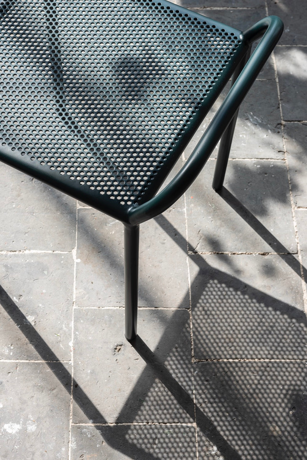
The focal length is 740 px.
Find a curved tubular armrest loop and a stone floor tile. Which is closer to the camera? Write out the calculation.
Curved tubular armrest loop: at (216, 123), depth ≈ 116.5 cm
Stone floor tile: at (132, 368), depth ≈ 156.1 cm
Comparison: 116.5 < 156.1
Closer: curved tubular armrest loop
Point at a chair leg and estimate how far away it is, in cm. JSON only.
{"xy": [227, 136], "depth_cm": 160.2}
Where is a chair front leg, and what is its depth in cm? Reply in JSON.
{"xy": [131, 279], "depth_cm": 137.5}
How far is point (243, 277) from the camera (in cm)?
165.6
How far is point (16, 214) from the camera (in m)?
1.718
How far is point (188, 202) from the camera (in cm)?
174.4
